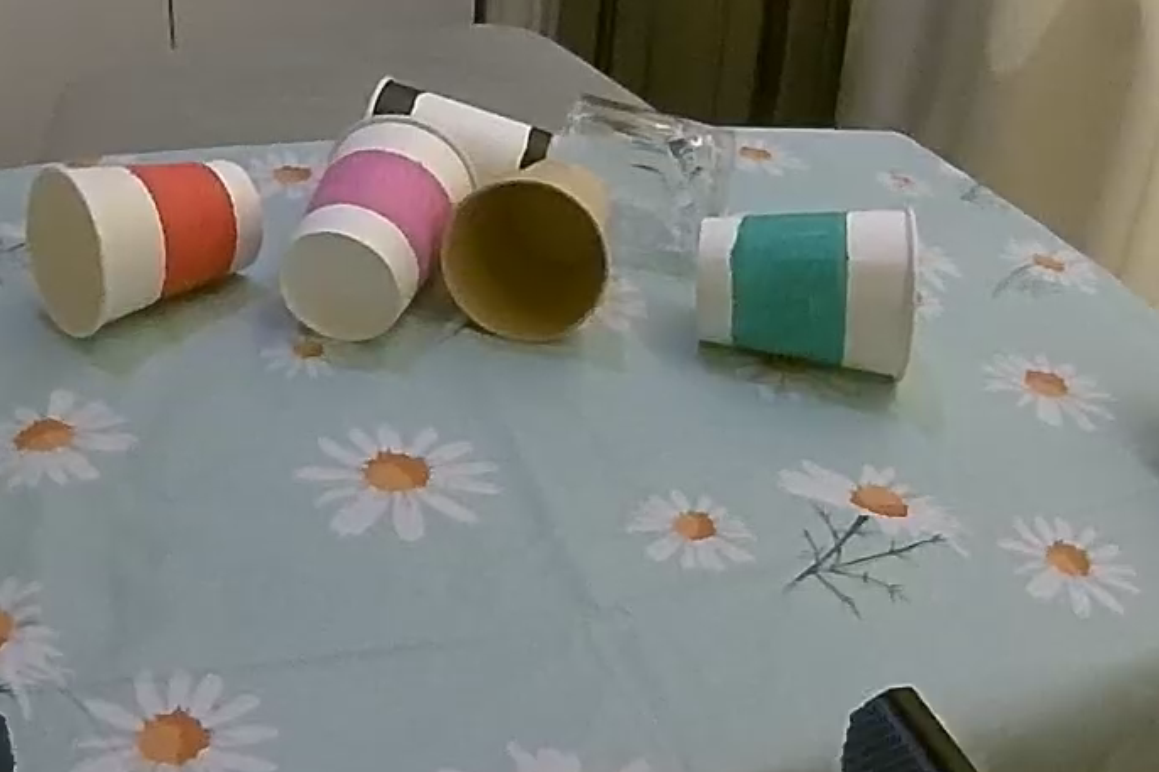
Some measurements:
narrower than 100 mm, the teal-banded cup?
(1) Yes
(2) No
(1) Yes

